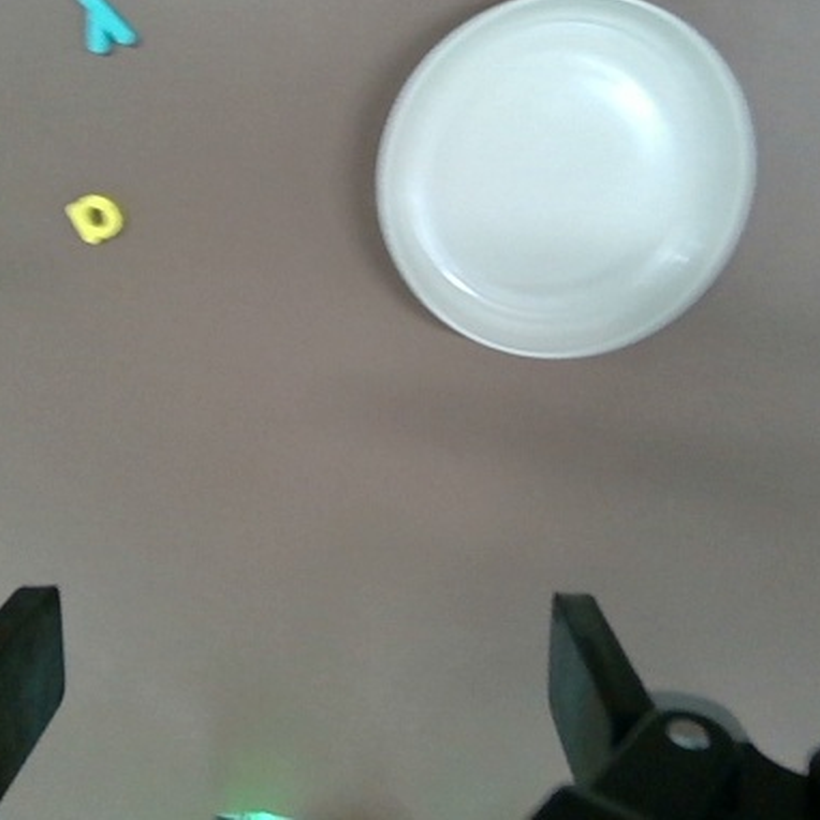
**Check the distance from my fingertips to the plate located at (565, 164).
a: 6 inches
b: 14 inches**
b: 14 inches

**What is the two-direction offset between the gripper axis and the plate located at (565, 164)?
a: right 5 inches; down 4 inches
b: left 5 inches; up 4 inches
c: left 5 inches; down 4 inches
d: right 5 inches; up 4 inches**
d: right 5 inches; up 4 inches

